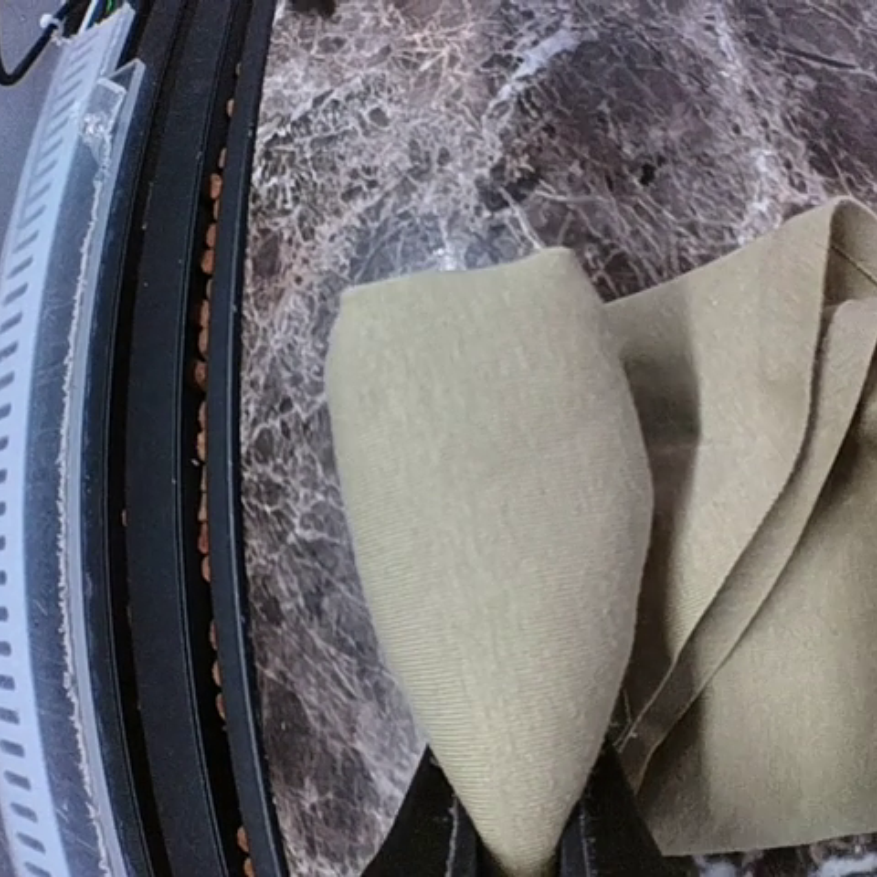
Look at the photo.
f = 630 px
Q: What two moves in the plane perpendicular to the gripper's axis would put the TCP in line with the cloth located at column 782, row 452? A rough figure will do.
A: Depth aside, aligning with the cloth located at column 782, row 452 needs a move of 38 millimetres to the right and 49 millimetres up.
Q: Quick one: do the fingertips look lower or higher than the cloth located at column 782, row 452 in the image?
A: In the image, the fingertips appear lower than the cloth located at column 782, row 452.
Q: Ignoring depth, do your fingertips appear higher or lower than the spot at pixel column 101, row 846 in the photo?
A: The fingertips are higher in the photo.
